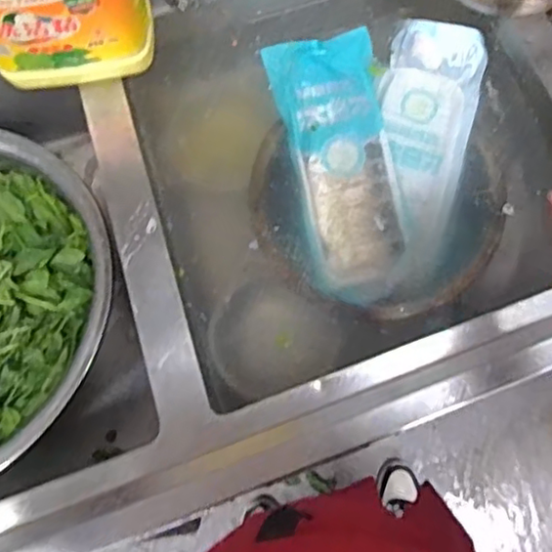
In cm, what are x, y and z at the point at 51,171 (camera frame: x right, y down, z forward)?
(-30.6, -15.1, 90.0)

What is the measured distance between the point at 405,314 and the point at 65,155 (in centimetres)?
63.6

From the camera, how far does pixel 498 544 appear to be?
1.436 m

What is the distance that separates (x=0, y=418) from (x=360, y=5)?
2.463ft

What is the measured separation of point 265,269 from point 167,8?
383 millimetres

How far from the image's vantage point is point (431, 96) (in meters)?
0.880

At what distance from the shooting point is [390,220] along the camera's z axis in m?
0.859

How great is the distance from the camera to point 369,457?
1461 mm

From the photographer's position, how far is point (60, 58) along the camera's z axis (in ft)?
2.433

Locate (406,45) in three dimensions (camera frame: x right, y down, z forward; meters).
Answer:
(0.195, -0.345, 0.889)

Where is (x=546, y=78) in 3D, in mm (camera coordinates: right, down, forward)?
(362, -263, 784)

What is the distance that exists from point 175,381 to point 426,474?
90.2 centimetres

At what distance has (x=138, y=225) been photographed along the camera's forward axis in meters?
0.763

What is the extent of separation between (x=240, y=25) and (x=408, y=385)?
0.554 metres

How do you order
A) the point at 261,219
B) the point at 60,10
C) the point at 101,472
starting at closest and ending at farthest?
the point at 60,10 → the point at 101,472 → the point at 261,219

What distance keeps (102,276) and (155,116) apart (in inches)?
9.56

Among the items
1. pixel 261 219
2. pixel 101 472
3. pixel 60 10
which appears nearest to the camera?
pixel 60 10

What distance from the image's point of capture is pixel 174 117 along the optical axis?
36.69 inches

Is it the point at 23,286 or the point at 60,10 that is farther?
the point at 23,286

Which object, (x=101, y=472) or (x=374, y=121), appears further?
(x=374, y=121)

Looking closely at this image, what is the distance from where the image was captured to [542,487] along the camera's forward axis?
1429 mm

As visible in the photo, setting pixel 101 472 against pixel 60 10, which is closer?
pixel 60 10

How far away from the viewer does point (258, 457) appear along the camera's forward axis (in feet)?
2.298
